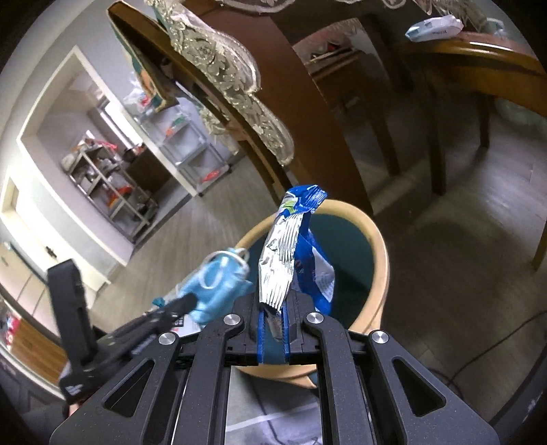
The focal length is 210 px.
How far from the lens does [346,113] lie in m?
1.18

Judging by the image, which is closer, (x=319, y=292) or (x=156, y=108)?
(x=319, y=292)

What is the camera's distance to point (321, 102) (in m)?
0.28

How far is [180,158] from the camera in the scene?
5.168 ft

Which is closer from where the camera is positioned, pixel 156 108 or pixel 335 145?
pixel 335 145

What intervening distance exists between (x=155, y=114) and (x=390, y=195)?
1.72m

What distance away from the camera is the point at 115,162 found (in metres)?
2.05

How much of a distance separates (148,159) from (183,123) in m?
2.25

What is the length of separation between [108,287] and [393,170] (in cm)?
283.3

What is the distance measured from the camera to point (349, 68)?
392 mm

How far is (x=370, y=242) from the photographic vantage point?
225 millimetres

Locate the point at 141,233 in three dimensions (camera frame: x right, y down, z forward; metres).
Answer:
(-1.652, 0.082, 2.247)

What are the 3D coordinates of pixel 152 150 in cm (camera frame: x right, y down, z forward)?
(-102.2, -63.9, 147.6)

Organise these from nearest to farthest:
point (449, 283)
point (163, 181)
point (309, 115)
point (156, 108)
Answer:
point (309, 115) → point (449, 283) → point (156, 108) → point (163, 181)

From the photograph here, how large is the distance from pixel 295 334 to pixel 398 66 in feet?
5.29

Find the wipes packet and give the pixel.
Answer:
(291, 260)

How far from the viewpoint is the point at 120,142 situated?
2.88m

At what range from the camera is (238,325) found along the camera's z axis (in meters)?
0.08
